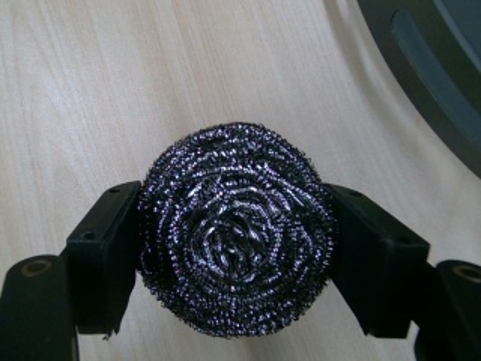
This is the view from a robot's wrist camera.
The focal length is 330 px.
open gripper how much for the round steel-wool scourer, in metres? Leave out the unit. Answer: 0.049
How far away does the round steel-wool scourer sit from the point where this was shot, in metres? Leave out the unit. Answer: 0.076
